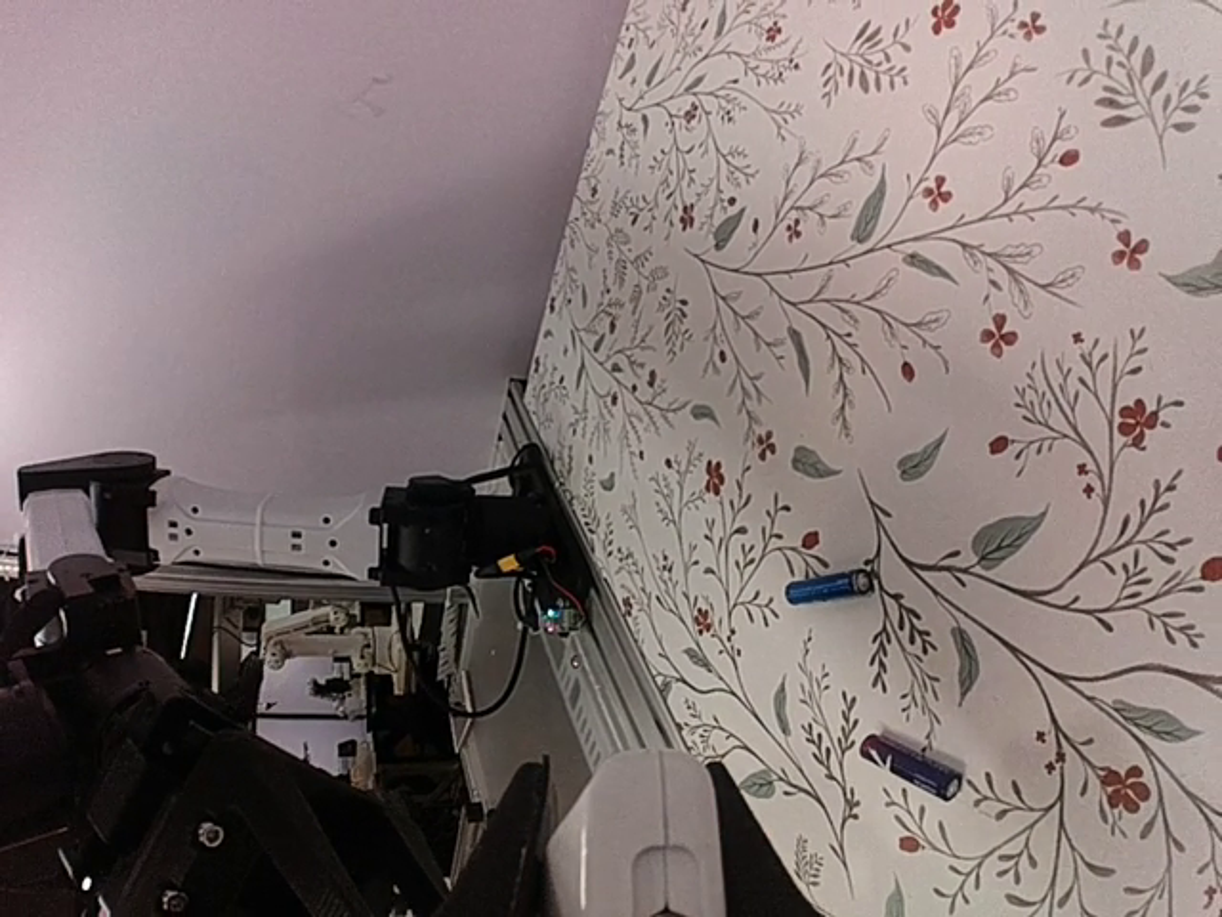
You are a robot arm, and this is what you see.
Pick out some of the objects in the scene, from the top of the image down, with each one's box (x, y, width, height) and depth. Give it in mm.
1. blue battery: [785, 569, 89, 37]; 237 mm
2. blue battery: [859, 734, 103, 66]; 203 mm

